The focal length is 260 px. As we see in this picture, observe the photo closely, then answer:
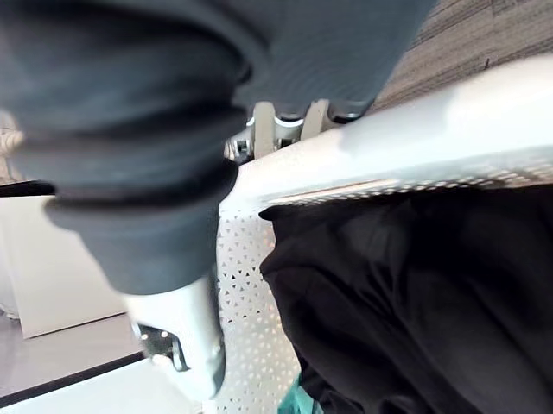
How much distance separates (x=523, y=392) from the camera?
114 millimetres

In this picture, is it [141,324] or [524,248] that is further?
[524,248]

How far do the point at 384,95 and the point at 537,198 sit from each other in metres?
0.575

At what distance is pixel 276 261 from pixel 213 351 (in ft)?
0.537

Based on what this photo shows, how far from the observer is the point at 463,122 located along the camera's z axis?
0.066 meters

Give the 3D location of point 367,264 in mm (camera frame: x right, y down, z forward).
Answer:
(68, 33, 179)

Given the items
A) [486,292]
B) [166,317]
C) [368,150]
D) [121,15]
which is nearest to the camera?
[121,15]

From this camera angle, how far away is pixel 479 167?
0.086 metres

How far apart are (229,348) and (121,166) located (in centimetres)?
23.9

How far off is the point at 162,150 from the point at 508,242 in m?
0.161

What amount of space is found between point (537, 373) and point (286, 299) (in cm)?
15.0

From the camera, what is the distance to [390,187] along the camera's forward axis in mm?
130

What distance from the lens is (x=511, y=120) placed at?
0.060m

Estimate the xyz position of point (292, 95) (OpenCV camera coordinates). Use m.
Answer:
(0.006, -0.029, 0.062)

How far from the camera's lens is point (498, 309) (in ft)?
0.401

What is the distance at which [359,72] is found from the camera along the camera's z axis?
5.9 cm

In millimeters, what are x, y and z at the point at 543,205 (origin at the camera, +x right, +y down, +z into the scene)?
(132, -5, 122)

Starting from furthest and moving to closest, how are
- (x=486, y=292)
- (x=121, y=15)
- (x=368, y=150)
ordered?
(x=486, y=292) → (x=368, y=150) → (x=121, y=15)

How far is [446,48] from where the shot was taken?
1.638 feet

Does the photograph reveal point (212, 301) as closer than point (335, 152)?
Yes

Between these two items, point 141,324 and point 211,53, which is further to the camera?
point 141,324

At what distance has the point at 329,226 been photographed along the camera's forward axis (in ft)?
0.664

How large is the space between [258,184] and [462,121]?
11.1 centimetres
